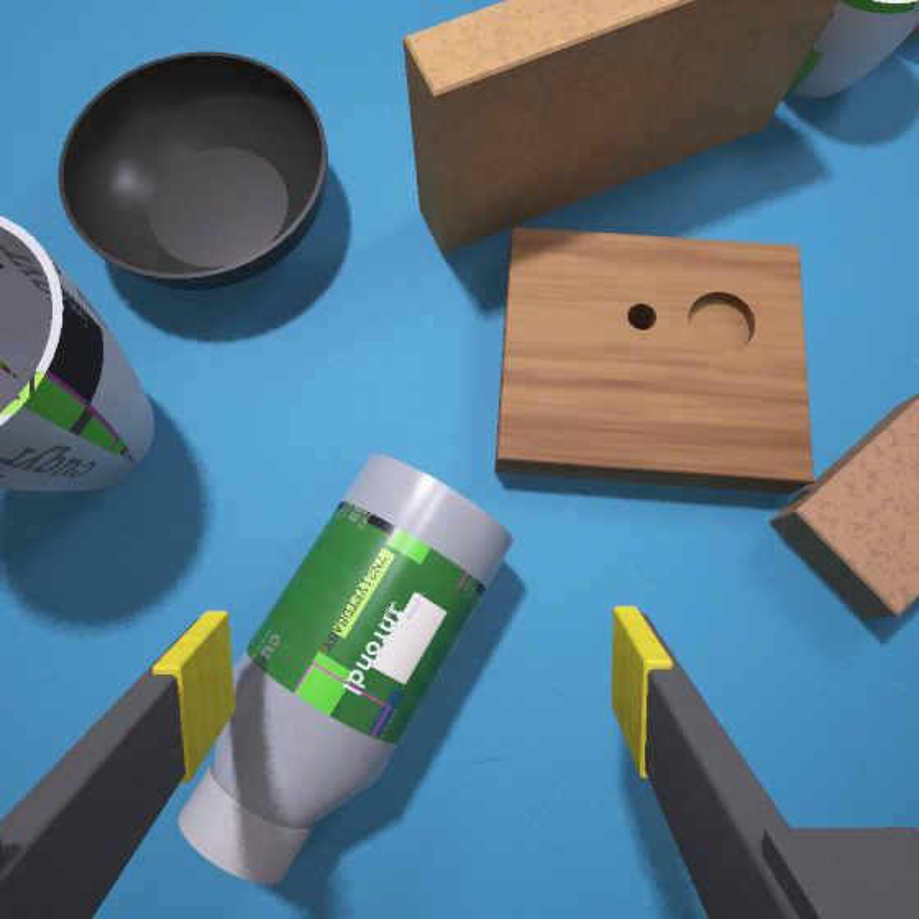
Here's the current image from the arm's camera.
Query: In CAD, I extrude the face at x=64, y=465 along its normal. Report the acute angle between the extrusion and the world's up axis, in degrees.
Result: 81 deg
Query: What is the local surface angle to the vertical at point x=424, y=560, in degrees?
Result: 72 deg
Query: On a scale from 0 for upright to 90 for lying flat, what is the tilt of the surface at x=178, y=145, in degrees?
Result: 57 deg
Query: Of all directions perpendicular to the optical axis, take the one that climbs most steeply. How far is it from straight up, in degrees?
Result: 75 deg
